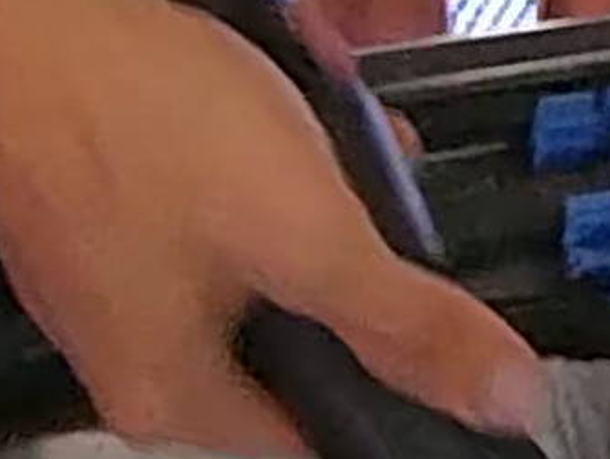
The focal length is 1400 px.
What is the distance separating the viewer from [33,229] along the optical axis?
0.26 meters

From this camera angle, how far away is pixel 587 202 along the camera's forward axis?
468 mm

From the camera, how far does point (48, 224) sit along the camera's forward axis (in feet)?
0.85

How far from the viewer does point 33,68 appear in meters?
0.25

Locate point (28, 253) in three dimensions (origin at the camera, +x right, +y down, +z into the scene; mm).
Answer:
(-52, 4, 269)

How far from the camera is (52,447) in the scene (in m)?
0.43

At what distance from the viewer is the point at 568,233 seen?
1.541 ft

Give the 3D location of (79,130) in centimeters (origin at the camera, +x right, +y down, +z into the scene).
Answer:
(-4.0, -1.8, 25.1)

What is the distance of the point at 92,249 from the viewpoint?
0.848 ft

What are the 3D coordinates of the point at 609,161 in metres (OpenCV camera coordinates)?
(0.106, -0.023, 0.483)

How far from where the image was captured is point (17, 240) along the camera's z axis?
270 mm

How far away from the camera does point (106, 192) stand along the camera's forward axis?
25.1 cm
